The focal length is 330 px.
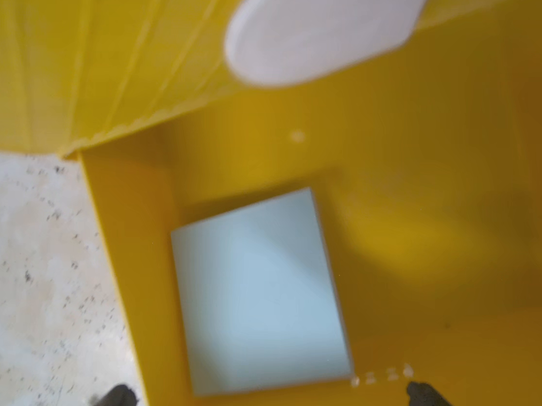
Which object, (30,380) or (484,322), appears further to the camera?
(30,380)

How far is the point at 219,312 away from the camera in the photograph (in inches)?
6.09

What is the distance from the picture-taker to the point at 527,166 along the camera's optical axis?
151 millimetres

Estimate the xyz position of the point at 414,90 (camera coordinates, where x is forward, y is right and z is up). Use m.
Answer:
(0.159, 0.070, 0.051)

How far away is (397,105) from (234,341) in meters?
0.13

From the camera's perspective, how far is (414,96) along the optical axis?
0.521 ft

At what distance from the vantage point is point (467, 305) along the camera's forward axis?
0.16 m

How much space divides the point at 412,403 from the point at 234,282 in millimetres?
86

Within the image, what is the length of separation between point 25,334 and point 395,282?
0.736ft

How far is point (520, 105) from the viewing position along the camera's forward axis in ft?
0.48

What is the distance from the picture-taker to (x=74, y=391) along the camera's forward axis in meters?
0.20

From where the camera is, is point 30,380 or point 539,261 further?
point 30,380

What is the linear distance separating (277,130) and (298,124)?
11 millimetres

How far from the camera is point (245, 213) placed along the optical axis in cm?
15.1

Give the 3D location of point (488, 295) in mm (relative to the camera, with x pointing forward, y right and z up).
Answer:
(159, 107, -42)

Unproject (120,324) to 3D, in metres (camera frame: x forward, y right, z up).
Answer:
(0.195, -0.089, -0.067)

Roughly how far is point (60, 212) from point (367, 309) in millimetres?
185

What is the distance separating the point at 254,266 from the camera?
0.493 ft

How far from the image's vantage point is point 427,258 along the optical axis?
6.40 inches

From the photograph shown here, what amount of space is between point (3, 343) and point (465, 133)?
29.2 centimetres

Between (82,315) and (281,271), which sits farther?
(82,315)
